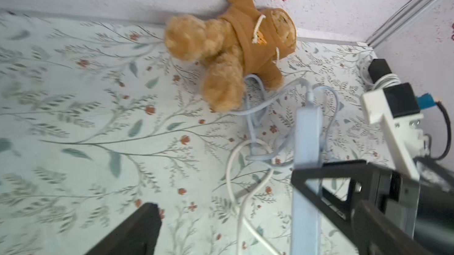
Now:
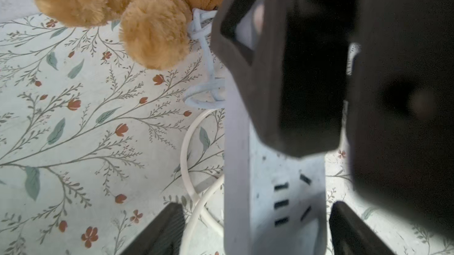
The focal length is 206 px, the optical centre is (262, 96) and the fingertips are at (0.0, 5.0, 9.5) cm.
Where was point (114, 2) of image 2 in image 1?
[205, 53]
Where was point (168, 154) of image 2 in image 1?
[216, 166]
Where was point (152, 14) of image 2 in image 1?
[232, 81]
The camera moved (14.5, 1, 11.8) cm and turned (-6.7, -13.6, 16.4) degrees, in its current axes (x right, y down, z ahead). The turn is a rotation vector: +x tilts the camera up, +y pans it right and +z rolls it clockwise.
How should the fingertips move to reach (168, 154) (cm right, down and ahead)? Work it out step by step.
In image 1: (216, 166)
Lens distortion: small
With the camera's turn undone = (216, 166) rotated by (6.7, 13.6, -16.4) degrees = (283, 142)
Disparity in x = 283 - 168 = 115 px
Pixels from centre = 283 - 262 = 21 px
Depth = (focal length × move right - pixels from centre × move ahead) / disparity = (206 × 14.5 - 21 × 11.8) / 115 = (2987 - 247.8) / 115 = 2739.2 / 115 = 23.8 cm
Right of the camera ≈ -10.8 cm
Down from the camera ≈ 6.3 cm
Offset = (right, down, depth) - fingertips = (-10.8, 6.3, 23.8) - (0.0, 5.0, 9.5) = (-10.8, 1.3, 14.3) cm
Between the fingers? no
